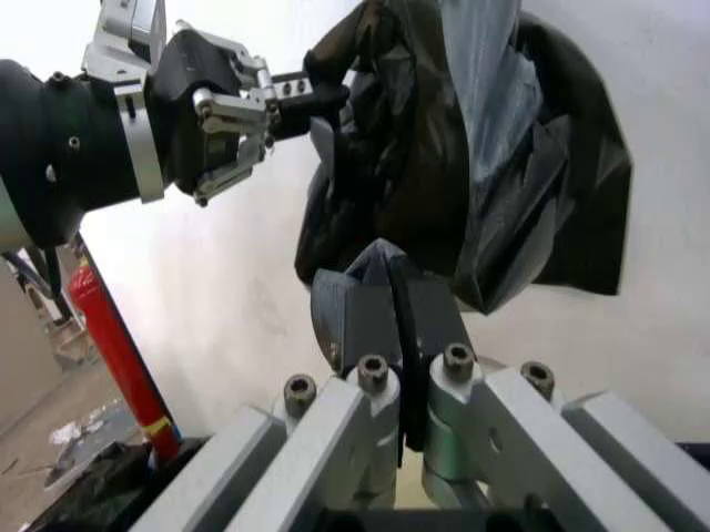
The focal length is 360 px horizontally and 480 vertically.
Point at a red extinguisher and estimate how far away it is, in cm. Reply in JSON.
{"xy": [90, 296], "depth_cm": 80.9}
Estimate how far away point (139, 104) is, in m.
0.181
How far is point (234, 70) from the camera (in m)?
0.203
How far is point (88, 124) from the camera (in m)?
0.177
